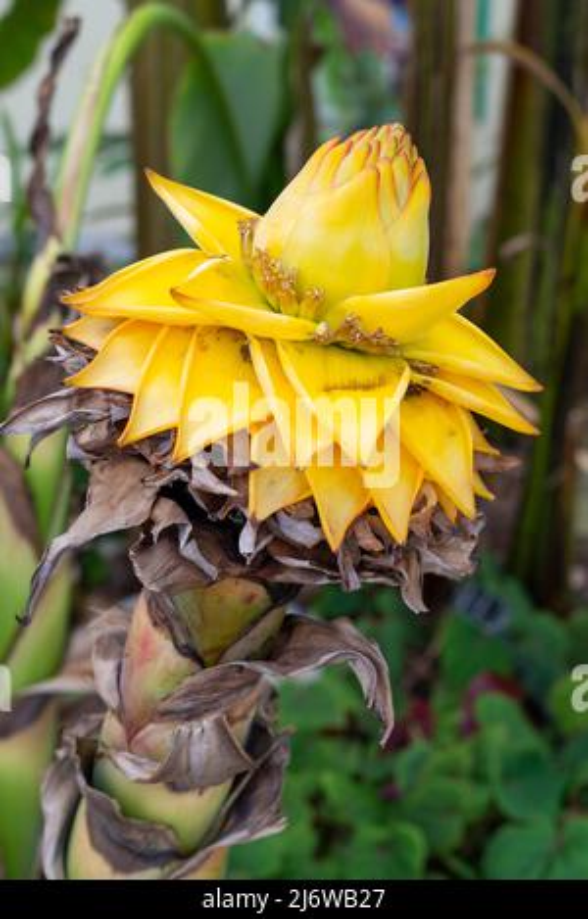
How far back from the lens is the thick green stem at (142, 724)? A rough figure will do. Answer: That's 69 cm.
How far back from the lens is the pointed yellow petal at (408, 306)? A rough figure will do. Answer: That's 60 cm.
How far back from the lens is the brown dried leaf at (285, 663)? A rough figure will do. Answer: That's 66 cm.
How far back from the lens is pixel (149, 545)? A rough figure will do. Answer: That's 63 cm.
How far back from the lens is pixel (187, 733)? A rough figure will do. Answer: That's 67 cm.
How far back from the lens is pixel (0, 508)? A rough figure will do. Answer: That's 82 cm.
